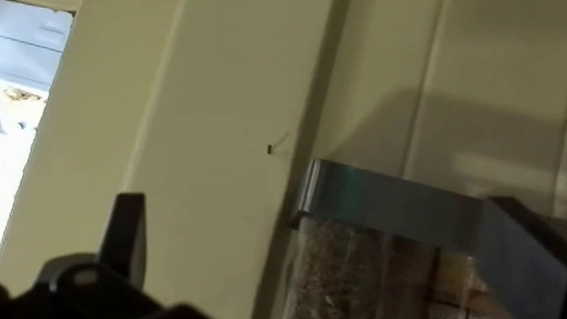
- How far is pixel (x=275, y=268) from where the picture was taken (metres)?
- 0.345 metres
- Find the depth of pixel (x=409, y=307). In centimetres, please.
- 31.8 centimetres
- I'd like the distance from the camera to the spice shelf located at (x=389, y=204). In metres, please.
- 0.281 metres
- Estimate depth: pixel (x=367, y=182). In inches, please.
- 11.1 inches
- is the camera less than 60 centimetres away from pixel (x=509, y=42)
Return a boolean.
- True
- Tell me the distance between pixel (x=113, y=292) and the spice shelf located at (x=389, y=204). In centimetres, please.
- 18.9 centimetres
